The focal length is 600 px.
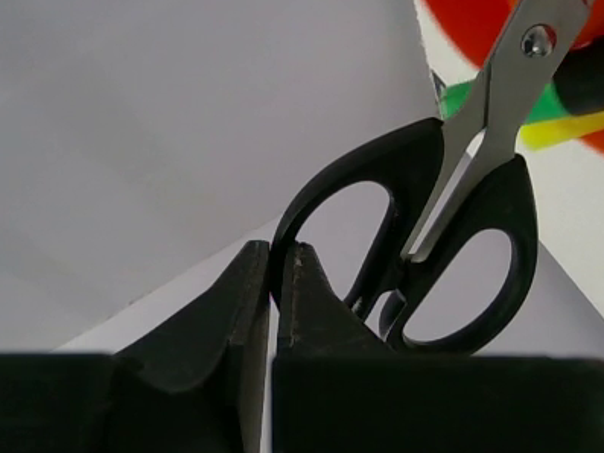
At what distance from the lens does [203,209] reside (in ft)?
2.52

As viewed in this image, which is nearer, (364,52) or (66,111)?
(66,111)

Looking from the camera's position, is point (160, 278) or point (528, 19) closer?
point (528, 19)

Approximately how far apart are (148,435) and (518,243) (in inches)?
4.58

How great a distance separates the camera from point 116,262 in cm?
77.7

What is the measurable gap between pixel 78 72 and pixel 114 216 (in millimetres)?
212

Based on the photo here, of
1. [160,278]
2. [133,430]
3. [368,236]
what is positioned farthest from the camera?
[160,278]

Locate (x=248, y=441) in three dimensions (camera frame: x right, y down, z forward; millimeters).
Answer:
(-8, 34, 96)

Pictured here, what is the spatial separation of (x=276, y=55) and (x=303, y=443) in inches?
24.53

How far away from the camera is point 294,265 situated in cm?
12.4

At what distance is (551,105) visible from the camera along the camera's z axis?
156mm

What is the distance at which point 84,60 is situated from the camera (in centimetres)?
53.6

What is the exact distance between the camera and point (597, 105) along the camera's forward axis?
6.06 inches

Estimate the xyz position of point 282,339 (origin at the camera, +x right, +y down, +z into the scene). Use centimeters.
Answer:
(-0.3, 1.6, 8.7)

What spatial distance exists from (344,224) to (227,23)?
0.34m

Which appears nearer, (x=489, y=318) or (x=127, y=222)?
(x=489, y=318)

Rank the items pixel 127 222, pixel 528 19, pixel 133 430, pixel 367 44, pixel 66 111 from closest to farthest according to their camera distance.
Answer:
pixel 133 430 → pixel 528 19 → pixel 66 111 → pixel 367 44 → pixel 127 222

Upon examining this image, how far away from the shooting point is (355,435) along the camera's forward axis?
0.107ft

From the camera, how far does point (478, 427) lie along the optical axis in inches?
1.29

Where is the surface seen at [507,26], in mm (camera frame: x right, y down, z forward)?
(43, -42, 123)

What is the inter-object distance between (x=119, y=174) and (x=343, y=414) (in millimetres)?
664

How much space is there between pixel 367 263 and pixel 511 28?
0.213 ft

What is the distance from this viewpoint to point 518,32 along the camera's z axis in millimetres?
123
